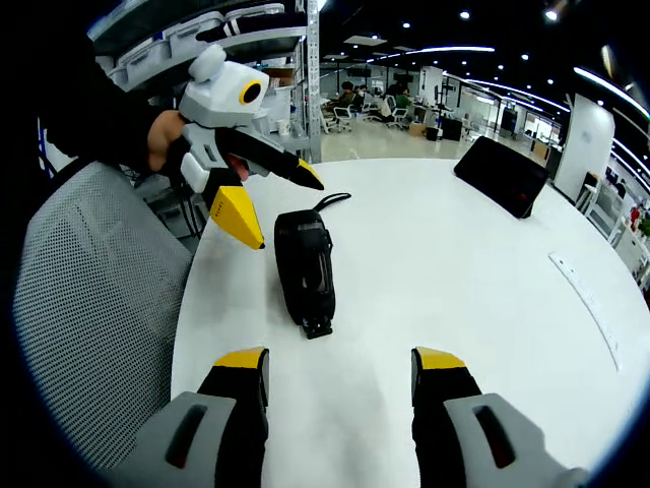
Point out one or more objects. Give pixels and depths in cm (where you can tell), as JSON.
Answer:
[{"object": "tape measure", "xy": [306, 263], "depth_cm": 16.5}, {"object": "grey mesh chair", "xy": [91, 305]}]

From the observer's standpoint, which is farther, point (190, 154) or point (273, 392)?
point (273, 392)

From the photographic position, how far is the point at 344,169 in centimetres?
48.2

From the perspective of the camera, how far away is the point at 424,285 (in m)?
0.228

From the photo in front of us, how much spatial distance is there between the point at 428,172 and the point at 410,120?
192.68 inches

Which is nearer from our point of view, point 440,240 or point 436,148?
point 440,240

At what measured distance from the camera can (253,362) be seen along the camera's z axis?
0.087 metres

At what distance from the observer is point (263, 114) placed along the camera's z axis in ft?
2.803

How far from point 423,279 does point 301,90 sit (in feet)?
5.106

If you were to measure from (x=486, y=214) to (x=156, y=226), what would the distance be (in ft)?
1.831

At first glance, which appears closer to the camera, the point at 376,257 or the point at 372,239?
the point at 376,257

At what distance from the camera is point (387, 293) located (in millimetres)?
223

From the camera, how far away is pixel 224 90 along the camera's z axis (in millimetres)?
127

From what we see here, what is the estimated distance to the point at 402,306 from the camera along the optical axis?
0.688 feet

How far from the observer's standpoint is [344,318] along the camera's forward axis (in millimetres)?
203

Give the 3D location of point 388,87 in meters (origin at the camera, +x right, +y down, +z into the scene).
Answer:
(1.409, -4.123, 4.249)

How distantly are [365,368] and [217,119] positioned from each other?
10.07 inches

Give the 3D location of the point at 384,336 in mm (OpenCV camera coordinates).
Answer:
(48, 81, 186)
